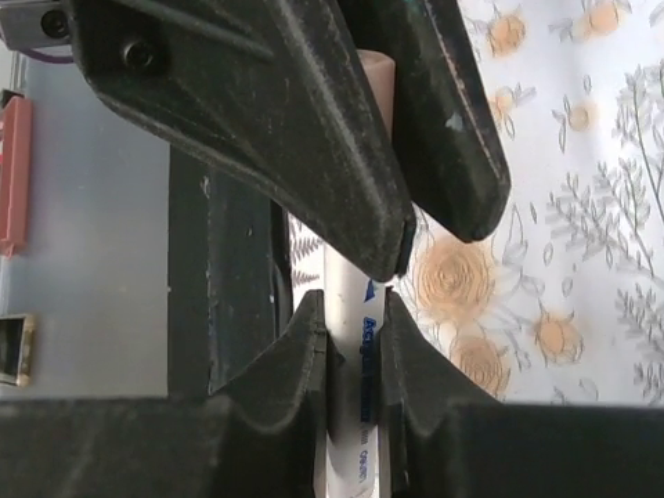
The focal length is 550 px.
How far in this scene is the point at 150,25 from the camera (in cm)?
10.9

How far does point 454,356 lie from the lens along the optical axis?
0.243 m

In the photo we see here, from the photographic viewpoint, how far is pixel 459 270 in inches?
9.71

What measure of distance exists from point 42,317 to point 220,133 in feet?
1.920

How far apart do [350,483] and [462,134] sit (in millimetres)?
88

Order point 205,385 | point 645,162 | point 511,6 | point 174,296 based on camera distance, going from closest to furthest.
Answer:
point 645,162 → point 511,6 → point 205,385 → point 174,296

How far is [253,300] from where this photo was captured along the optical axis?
34.9 centimetres

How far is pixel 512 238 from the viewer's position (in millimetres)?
230

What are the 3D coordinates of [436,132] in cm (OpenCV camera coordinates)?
(1.6, -1.8, 8.1)

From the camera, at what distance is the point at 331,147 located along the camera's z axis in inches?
2.91

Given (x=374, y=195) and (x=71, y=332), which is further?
(x=71, y=332)

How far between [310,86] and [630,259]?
0.170 m

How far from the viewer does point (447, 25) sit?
0.259 feet

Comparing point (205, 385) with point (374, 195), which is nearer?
point (374, 195)

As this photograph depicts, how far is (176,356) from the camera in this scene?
0.401 meters

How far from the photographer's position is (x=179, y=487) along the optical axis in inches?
1.39

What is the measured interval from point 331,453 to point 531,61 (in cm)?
19.1

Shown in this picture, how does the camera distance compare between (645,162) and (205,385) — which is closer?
(645,162)

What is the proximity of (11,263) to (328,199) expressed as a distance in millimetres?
729

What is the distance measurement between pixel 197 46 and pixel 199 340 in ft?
1.018

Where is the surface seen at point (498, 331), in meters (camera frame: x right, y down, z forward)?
(0.071, 0.035, 0.230)

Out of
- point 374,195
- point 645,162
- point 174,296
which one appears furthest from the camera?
point 174,296

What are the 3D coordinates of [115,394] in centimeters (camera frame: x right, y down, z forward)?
(-17.8, 12.0, 45.9)
